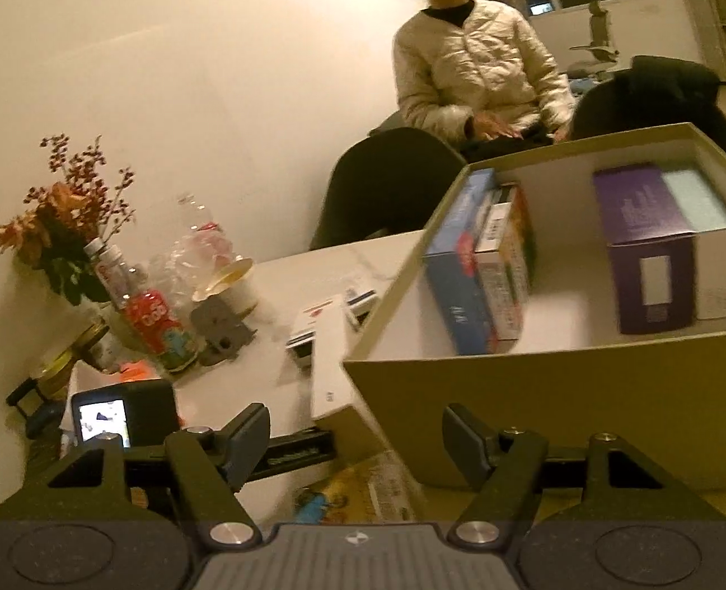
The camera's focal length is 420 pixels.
pixel (391,286) depth value:
261 mm
z offset the blue box at (455,284) from the storage box at (547,401):
139 mm
pixel (93,264) vs the purple box at (642,250) closest:
The purple box at (642,250)
